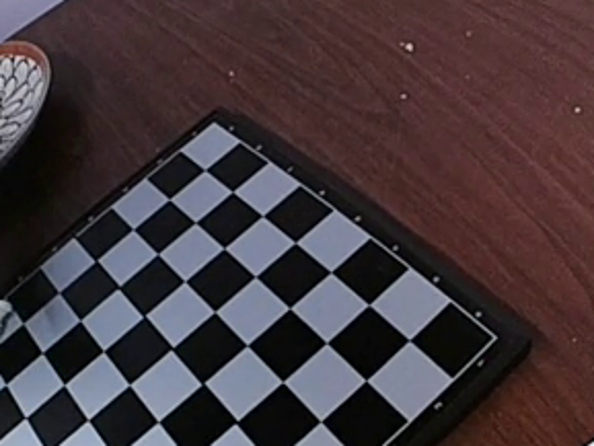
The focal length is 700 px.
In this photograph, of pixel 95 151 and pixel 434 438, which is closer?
pixel 434 438

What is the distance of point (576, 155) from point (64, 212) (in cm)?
36.4

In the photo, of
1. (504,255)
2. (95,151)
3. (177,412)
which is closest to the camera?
(177,412)

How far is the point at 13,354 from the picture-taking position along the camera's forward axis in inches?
16.27

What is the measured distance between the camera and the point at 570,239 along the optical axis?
1.289 feet

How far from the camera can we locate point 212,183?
0.460m

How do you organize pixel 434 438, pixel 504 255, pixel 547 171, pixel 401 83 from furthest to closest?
pixel 401 83 → pixel 547 171 → pixel 504 255 → pixel 434 438

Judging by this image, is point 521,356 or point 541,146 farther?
point 541,146

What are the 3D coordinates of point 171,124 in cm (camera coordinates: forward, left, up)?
(53.4, 9.6, 7.7)

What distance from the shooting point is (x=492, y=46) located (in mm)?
505

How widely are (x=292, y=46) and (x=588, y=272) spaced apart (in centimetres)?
29.5

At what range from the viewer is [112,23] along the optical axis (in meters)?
0.650

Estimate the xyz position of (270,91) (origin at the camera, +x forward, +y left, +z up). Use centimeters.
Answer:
(52.7, 1.9, 10.0)

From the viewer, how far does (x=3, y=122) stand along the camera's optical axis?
58.5cm

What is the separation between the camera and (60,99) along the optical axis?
59.3 centimetres

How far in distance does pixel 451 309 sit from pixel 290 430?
10.6 cm

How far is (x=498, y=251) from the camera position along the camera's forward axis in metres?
0.399

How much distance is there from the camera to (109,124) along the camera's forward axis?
1.814ft

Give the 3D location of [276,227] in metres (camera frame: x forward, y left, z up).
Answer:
(0.426, 0.013, -0.003)

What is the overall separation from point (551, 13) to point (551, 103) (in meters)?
0.103

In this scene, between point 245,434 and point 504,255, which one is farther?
point 504,255

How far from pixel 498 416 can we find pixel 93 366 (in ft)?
0.761
